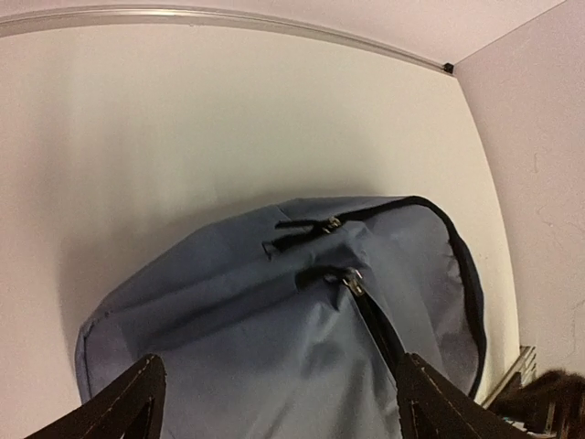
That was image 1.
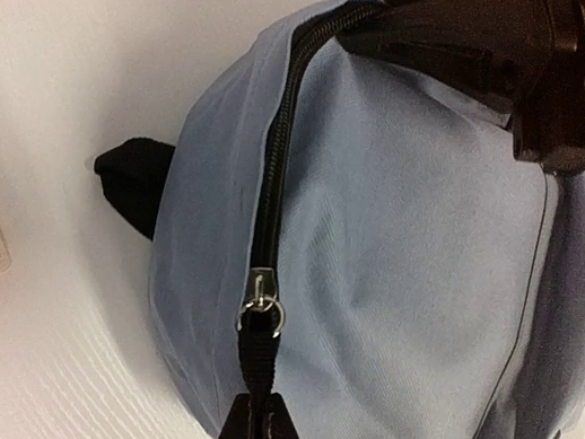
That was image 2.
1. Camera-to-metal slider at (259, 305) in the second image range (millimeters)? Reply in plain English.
The distance between the camera and the metal slider at (259, 305) in the second image comes out to 91 millimetres.
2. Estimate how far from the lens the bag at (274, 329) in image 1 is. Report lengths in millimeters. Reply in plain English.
The bag at (274, 329) in image 1 appears at a camera distance of 179 millimetres.
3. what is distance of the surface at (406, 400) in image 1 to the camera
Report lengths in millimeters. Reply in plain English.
Along the camera's viewing axis, the surface at (406, 400) in image 1 is 84 millimetres out.
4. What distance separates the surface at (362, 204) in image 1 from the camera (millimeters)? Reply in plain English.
The image puts the surface at (362, 204) in image 1 at a depth of 283 millimetres.
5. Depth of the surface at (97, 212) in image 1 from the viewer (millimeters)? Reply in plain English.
The surface at (97, 212) in image 1 sits 248 millimetres from the camera.
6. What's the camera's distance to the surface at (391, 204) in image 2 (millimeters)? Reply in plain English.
The camera sees the surface at (391, 204) in image 2 at a depth of 146 millimetres.
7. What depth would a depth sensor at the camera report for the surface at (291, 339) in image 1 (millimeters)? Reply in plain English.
The surface at (291, 339) in image 1 lies at roughly 179 millimetres from the camera.
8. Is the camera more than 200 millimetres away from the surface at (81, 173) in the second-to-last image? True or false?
true
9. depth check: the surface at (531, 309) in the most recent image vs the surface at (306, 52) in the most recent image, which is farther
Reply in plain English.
Of the pair the surface at (531, 309) in the most recent image and the surface at (306, 52) in the most recent image, the one farther out is the surface at (531, 309) in the most recent image.
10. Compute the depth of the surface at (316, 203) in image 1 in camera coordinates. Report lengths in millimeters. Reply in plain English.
The surface at (316, 203) in image 1 sits 280 millimetres from the camera.
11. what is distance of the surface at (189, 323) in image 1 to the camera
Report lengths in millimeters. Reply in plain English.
The distance between the camera and the surface at (189, 323) in image 1 comes out to 175 millimetres.
